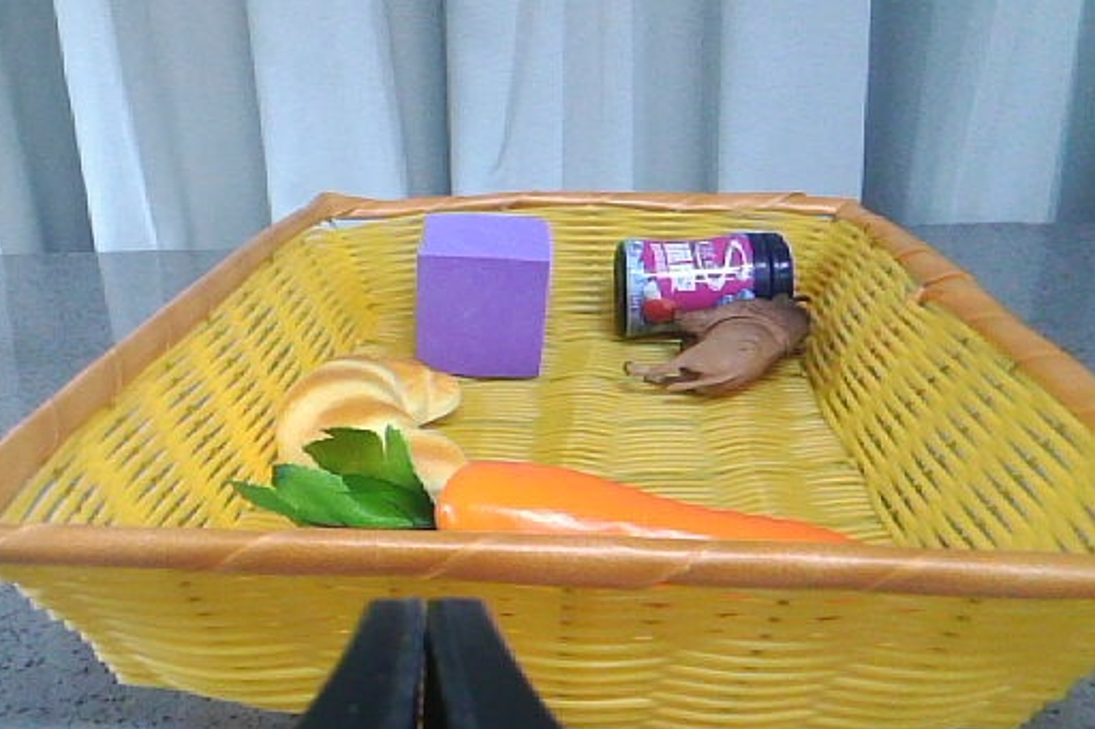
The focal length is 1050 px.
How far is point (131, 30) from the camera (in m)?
0.696
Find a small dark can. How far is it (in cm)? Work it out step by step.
Location: (704, 274)
Edges: (614, 291), (793, 278)
Span in the image = √((793 - 614)² + (291 - 278)²) = 179 px
Real span ≈ 8.2 cm
Depth = focal length · real span / span in the image = 1050 · 8.2 / 179 = 48.1 cm
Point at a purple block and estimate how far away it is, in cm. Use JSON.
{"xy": [484, 296], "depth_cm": 46.5}
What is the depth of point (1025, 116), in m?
0.684
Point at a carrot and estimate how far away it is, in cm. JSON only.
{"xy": [623, 503], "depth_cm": 29.9}
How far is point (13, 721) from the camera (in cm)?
29.3
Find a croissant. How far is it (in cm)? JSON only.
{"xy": [366, 405], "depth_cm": 36.7}
